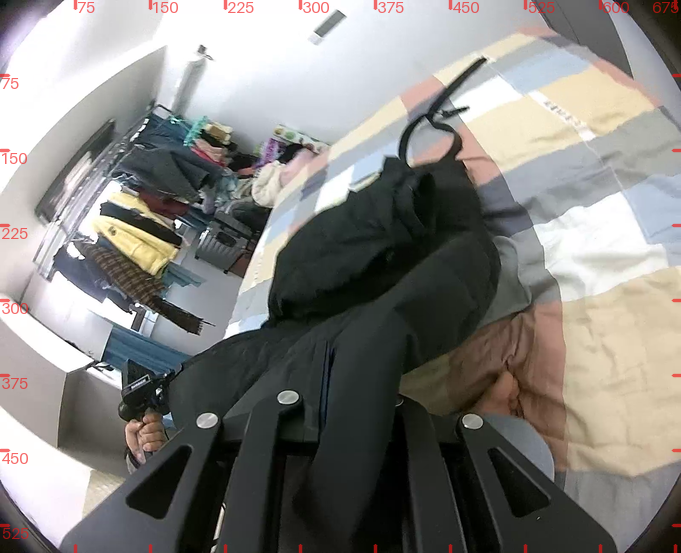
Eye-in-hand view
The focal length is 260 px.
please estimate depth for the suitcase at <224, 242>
2.19 meters
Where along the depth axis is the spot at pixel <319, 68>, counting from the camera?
1.52 meters
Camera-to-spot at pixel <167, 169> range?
1.54 meters
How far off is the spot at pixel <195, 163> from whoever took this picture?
1.69 meters
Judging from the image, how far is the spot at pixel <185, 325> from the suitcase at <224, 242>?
0.89 meters
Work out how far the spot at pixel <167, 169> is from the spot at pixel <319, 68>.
1.39 meters
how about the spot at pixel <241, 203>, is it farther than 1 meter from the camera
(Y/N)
Y
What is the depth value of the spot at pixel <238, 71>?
1.58 meters
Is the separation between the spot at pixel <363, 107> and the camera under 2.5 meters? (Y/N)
Y
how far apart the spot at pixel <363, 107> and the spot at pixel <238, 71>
1.14 meters
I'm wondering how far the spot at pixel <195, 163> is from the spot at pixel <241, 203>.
0.66 meters
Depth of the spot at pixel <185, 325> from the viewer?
1.60 meters
